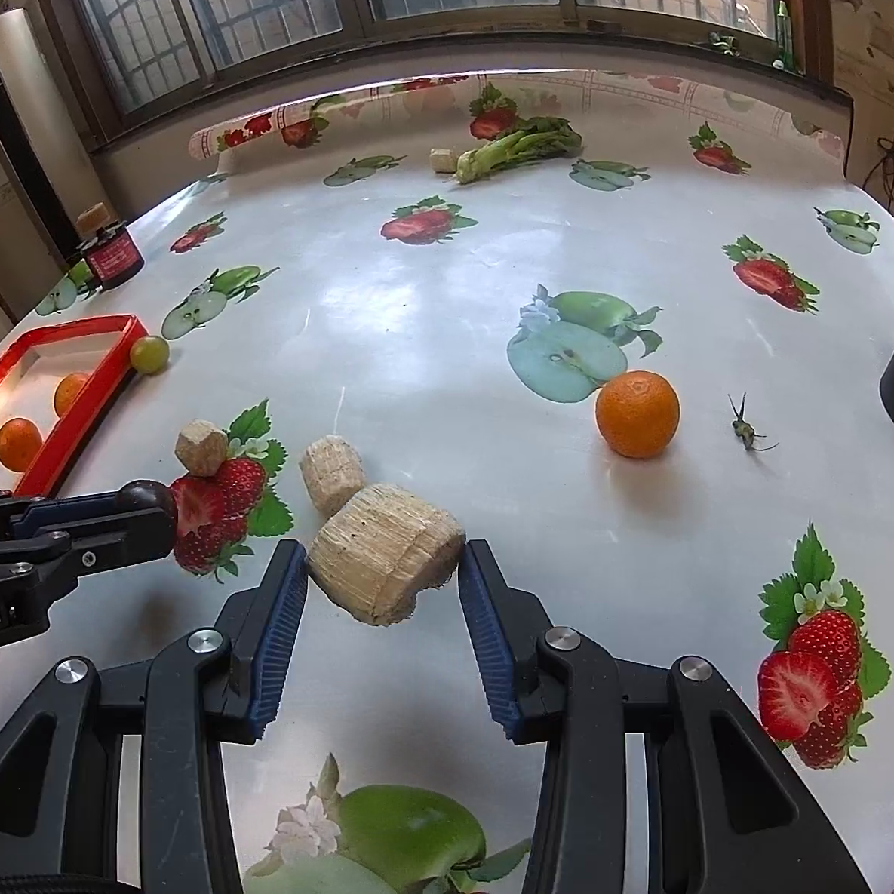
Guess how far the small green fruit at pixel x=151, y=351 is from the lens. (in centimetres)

Around 27.8 centimetres.

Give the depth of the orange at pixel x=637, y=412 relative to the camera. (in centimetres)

Approximately 15.5 centimetres.

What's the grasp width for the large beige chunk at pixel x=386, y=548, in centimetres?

I'd put it at 3.4 centimetres.

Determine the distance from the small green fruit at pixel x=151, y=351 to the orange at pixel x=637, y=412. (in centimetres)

Straight line: 28.1 centimetres.

